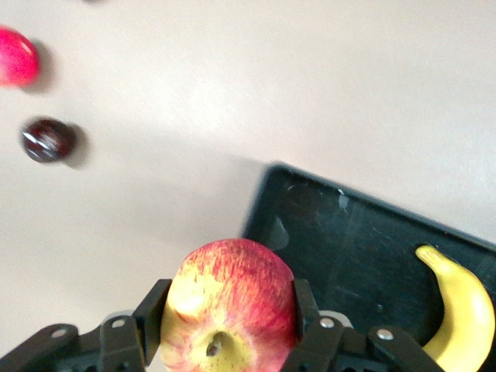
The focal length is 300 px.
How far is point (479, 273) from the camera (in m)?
0.306
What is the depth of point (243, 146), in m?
0.358
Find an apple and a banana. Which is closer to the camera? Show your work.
Apple: pixel (229, 321), depth ≈ 12.6 cm
Banana: pixel (459, 348), depth ≈ 27.9 cm
Depths: 12.6 < 27.9
Answer: apple
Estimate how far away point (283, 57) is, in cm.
33.6
